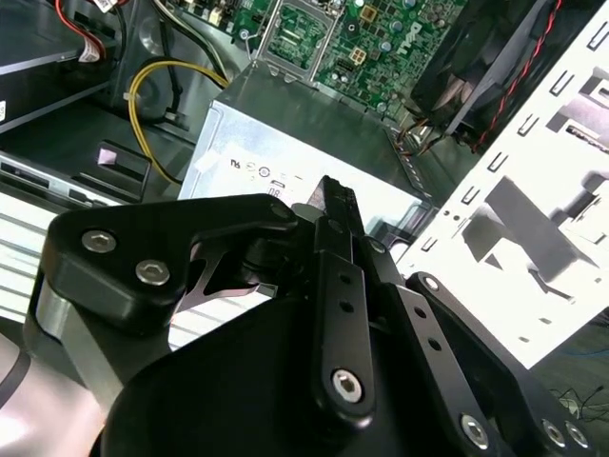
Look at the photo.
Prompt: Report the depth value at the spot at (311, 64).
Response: 30.1 centimetres

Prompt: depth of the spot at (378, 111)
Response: 33.8 centimetres

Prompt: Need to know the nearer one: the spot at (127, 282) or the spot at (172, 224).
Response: the spot at (127, 282)

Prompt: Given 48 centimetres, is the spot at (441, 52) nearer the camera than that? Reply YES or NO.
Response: YES

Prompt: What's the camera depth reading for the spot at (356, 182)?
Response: 22.0 centimetres

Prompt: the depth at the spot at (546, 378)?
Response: 182.0 centimetres

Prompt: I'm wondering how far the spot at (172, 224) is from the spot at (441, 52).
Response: 24.5 centimetres

